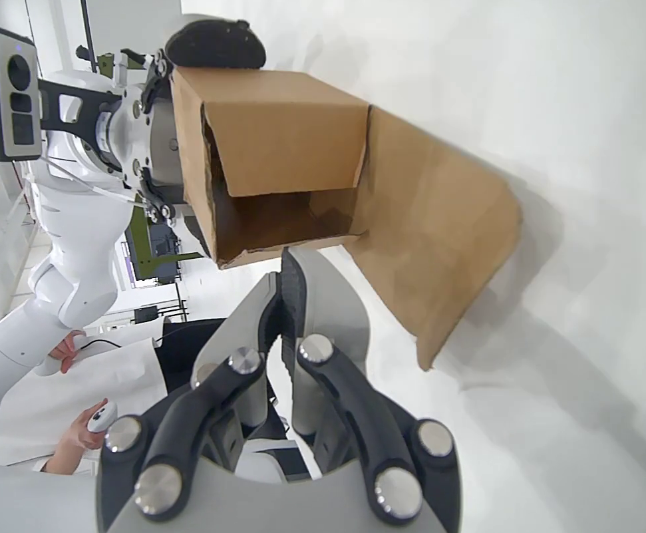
- Work out whether pixel (434,273) or pixel (103,372) is the more distant one.
- Pixel (103,372)
- distance from pixel (438,169) to pixel (439,5)? [centimetres]
- 5.4 cm
- How far are pixel (598,520) and pixel (434,273) from each other? [centimetres]
- 9.2 cm
- Estimate the camera's range to pixel (439,5). [centimetres]
- 10.5 cm
- From the viewpoint of this shot, is pixel (531,408) under 20 cm away? Yes or no?
- Yes
- I need the actual distance from pixel (103,372) to pixel (531,408), not the on-screen one. [centimetres]
- 89.7 cm
- How far does pixel (471,129) lie from the point of view of this shot? [centimetres]
- 10.6 cm
